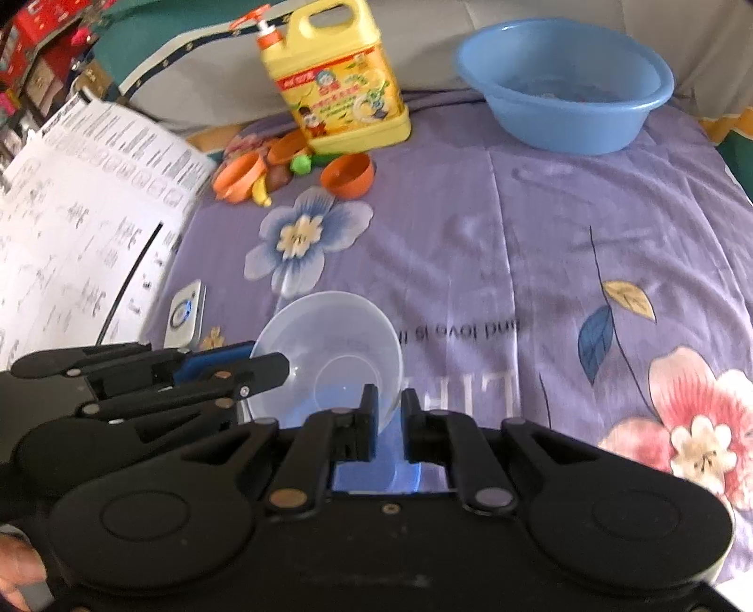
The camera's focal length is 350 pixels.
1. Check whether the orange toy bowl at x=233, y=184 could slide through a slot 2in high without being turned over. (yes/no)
Yes.
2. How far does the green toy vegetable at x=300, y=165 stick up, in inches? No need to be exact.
It's 1in tall.
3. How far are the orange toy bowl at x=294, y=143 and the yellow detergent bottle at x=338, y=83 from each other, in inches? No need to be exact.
It comes to 7in.
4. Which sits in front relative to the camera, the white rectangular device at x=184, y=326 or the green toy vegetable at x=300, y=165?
Looks like the white rectangular device.
